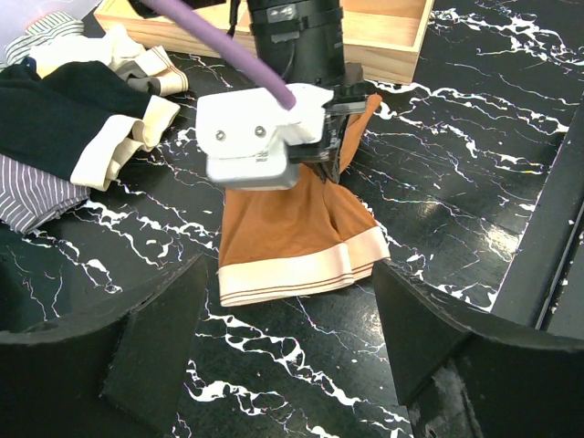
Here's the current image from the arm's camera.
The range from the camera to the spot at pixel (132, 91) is 43.6 centimetres.
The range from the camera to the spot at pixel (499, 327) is 8.1 centimetres.
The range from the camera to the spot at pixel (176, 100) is 46.8 centimetres.
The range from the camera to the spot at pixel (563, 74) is 40.0 centimetres.
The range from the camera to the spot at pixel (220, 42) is 12.3 centimetres.
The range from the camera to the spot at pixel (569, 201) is 34.2 centimetres.
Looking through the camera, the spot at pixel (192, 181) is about 41.2 centimetres away.
